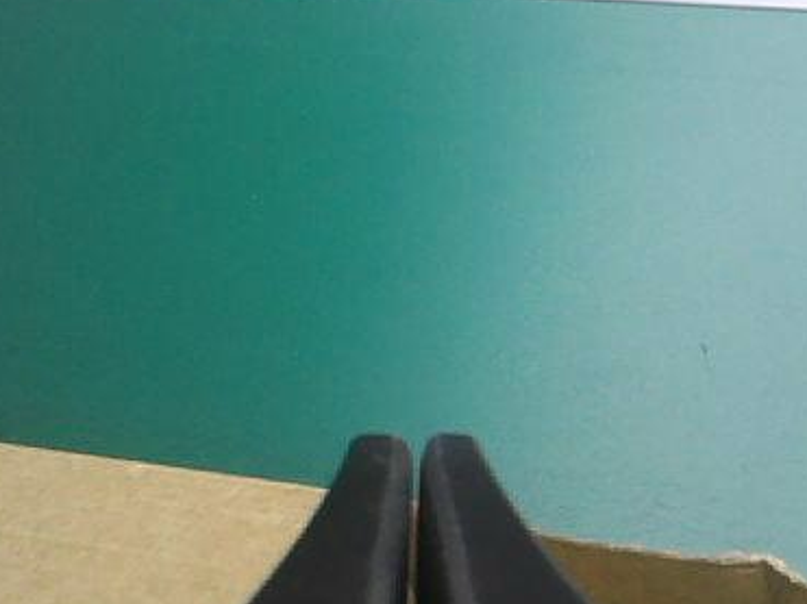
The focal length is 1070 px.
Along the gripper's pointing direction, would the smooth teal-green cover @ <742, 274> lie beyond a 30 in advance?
No.

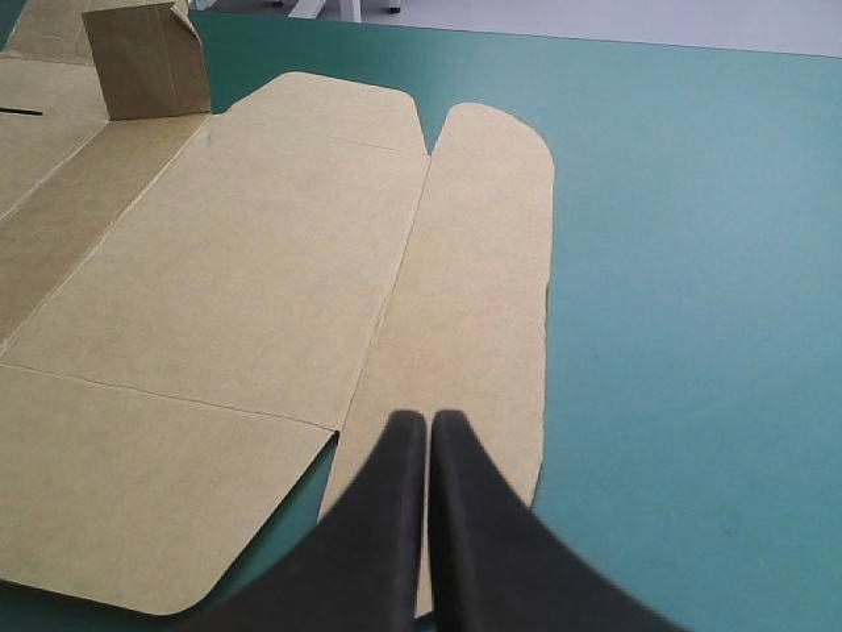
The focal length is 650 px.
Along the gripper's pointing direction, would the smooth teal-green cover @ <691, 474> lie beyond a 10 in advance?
No.

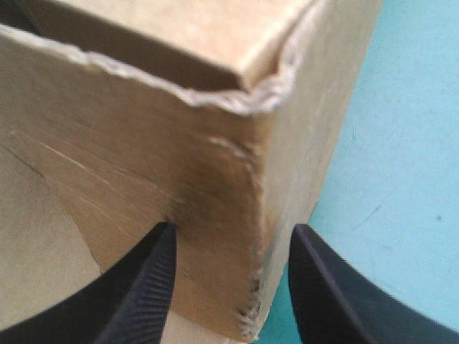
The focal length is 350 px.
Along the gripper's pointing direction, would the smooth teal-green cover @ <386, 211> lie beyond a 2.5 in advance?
Yes.

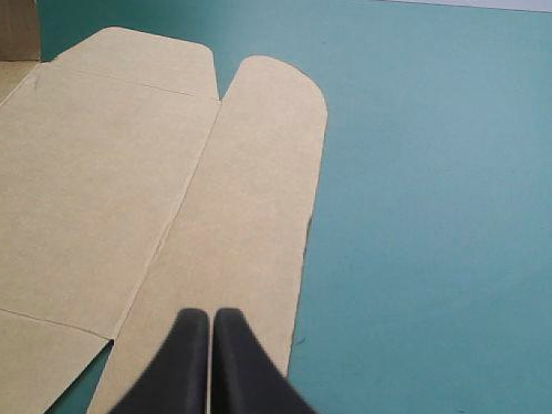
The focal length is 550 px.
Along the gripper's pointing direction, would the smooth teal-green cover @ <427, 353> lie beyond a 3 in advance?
Yes.

